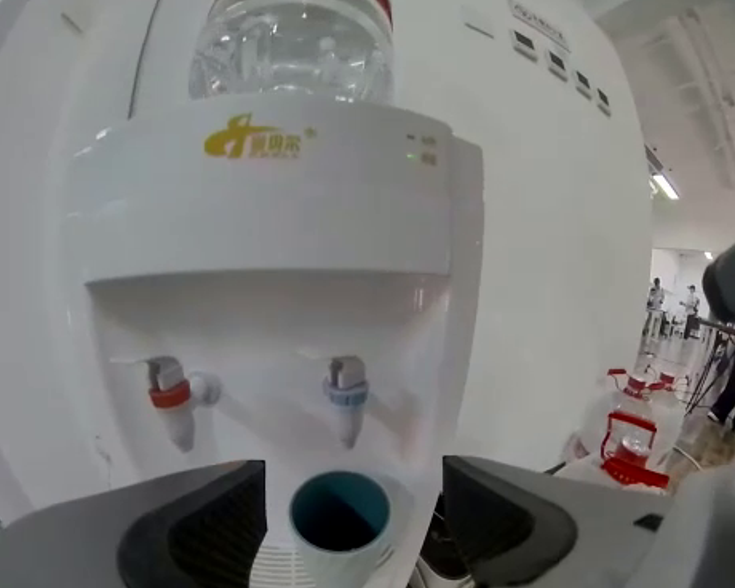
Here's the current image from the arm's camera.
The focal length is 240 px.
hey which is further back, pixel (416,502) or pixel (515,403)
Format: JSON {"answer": "pixel (515,403)"}
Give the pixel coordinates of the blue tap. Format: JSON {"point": [347, 393]}
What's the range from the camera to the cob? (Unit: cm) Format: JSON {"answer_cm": null}
